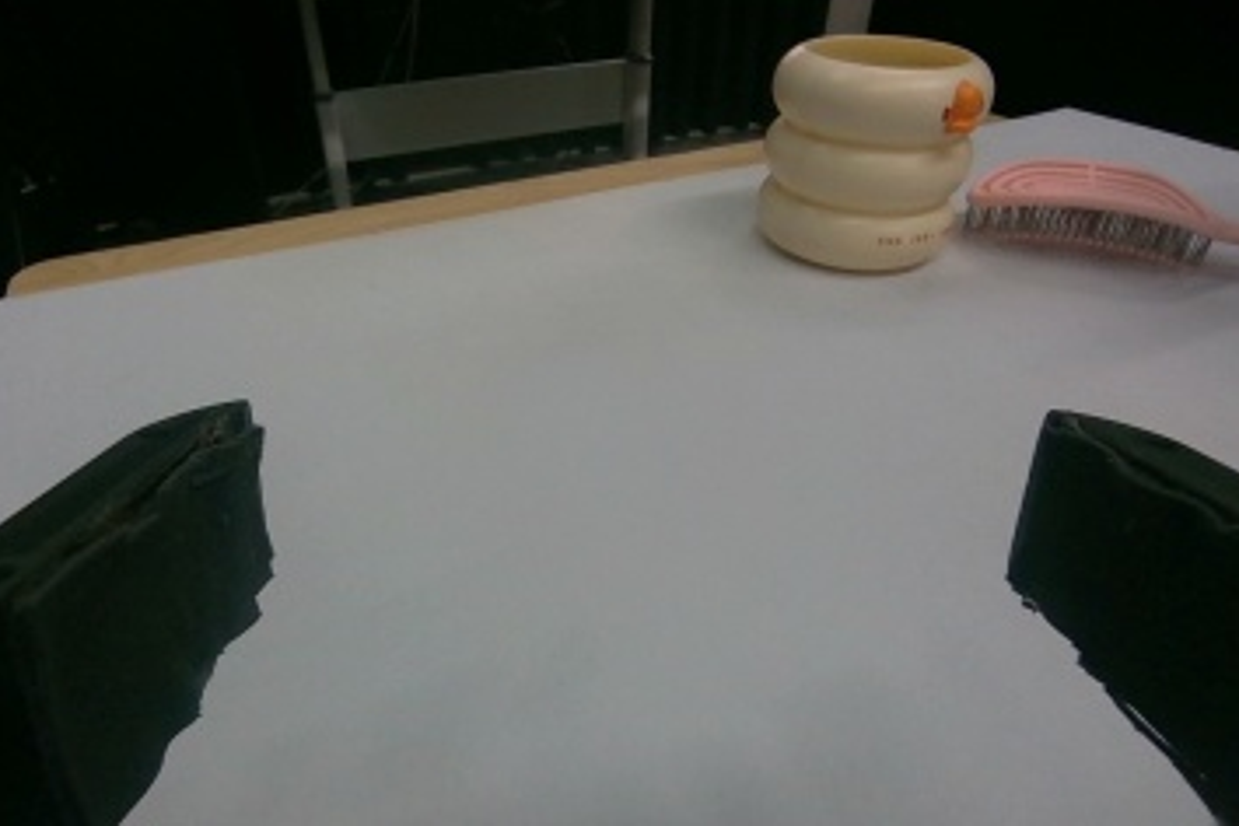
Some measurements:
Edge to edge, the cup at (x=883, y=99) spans 97 mm.
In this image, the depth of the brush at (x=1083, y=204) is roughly 385 mm.
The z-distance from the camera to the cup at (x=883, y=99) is 340 mm.
